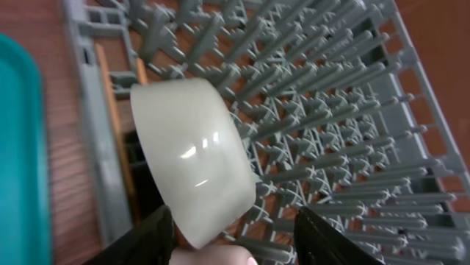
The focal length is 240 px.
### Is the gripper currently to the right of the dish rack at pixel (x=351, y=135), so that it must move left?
No.

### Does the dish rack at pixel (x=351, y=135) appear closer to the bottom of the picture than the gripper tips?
No.

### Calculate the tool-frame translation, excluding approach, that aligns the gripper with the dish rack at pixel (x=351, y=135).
Right: 7.1 in, down: 3.4 in.

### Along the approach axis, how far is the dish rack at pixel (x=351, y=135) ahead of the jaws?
10.2 in.

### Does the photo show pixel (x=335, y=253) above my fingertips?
No.

